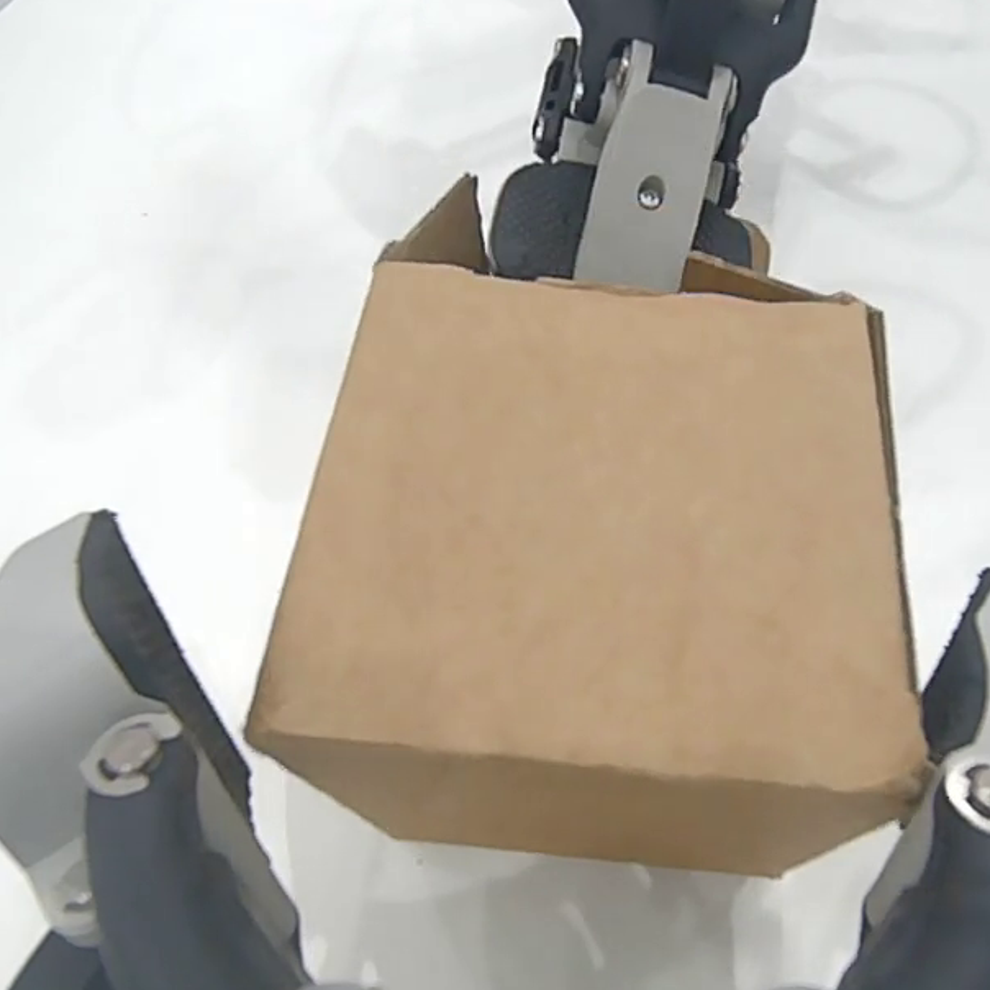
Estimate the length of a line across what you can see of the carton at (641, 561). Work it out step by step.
Real span ≈ 8.1 cm
Edges: (300, 526), (903, 588)
Apparent span = √((903 − 300)² + (588 − 526)²) = 606 px
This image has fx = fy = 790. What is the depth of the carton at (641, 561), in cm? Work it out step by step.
Depth = focal length × real span / apparent span = 790 × 8.1 / 606 = 10.6 cm
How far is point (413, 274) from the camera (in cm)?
12.7
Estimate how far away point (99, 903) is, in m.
0.066
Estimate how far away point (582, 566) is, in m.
0.101
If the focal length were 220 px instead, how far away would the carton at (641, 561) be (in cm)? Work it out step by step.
Depth = focal length × real span / apparent span = 220 × 8.1 / 606 = 2.9 cm
